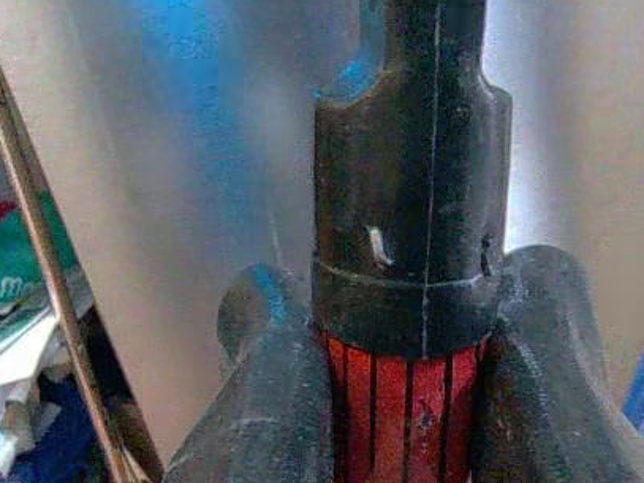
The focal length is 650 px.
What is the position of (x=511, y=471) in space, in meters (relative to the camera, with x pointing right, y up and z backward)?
(0.020, -0.024, -0.065)

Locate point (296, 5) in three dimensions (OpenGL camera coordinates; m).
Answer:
(-0.018, 0.168, -0.470)

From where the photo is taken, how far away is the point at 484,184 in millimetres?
68

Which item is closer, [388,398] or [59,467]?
[388,398]

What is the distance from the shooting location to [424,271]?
0.226 feet

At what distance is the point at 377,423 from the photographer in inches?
3.06

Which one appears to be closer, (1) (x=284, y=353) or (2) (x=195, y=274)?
(1) (x=284, y=353)

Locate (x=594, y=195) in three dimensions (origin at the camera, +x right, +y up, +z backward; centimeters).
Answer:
(26.2, 4.4, -61.2)

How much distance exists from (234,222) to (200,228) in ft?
0.091

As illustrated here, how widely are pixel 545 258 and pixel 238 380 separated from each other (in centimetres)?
5.0

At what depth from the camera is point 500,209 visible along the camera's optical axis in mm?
71

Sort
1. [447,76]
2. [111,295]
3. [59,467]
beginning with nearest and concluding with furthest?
[447,76] < [111,295] < [59,467]

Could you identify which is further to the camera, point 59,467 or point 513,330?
point 59,467

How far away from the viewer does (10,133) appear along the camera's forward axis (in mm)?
676

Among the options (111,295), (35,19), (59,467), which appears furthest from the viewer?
(59,467)

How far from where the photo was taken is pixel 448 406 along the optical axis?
7.6cm

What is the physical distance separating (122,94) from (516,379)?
443 millimetres

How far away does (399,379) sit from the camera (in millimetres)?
74

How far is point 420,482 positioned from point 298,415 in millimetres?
26

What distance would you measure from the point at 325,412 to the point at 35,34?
44.4 centimetres

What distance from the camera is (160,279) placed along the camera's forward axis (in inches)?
20.62

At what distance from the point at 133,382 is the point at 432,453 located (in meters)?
0.518

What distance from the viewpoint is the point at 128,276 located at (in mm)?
516
